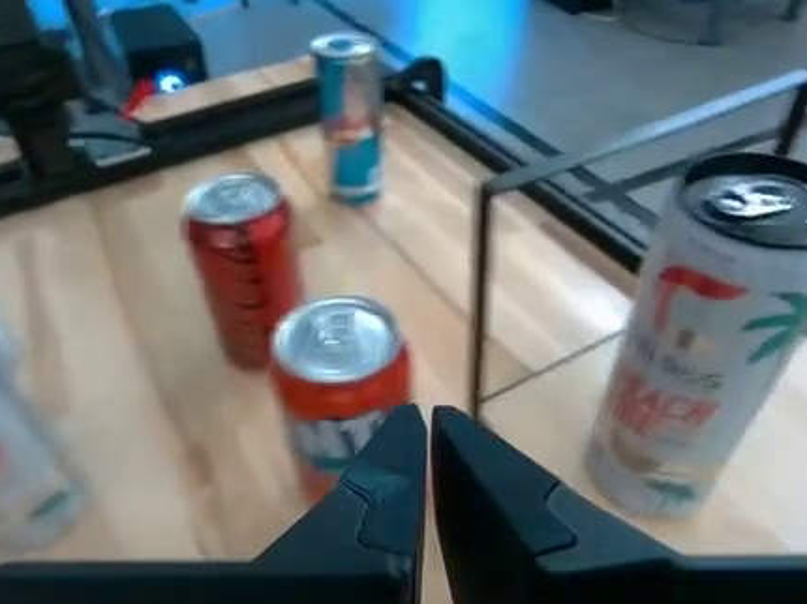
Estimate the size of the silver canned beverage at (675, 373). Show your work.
Real size ≈ 16.1 cm
Edge pixels: (605, 494), (799, 162)
Size in pixels = sqrt((799 - 605)^2 + (494 - 162)^2) = 385 px
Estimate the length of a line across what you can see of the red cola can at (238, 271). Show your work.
Real size ≈ 5.8 cm
Edge pixels: (203, 284), (295, 253)
Size in pixels = sqrt((295 - 203)^2 + (284 - 253)^2) = 97 px
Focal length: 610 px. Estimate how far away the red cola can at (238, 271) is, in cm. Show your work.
Distance from the camera = focal length * real size / size in pixels = 610 * 5.8 / 97 = 36.5 cm
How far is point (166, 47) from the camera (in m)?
1.926
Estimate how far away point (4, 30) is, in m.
0.490
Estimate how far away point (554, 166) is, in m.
0.248
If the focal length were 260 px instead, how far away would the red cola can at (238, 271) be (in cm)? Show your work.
Distance from the camera = focal length * real size / size in pixels = 260 * 5.8 / 97 = 15.5 cm
